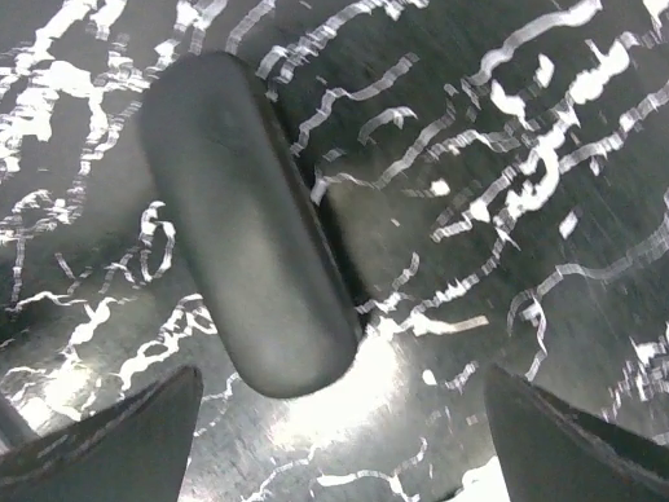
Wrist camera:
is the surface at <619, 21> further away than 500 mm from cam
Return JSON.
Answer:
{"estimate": false}
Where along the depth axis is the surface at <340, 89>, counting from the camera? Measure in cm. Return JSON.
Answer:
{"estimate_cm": 23.4}
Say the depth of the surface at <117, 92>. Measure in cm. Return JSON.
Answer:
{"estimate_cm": 25.4}
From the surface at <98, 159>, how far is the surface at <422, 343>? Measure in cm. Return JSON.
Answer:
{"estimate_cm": 18.9}
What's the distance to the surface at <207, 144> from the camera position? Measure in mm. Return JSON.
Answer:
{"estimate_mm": 215}
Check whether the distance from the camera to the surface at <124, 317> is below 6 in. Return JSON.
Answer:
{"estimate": false}
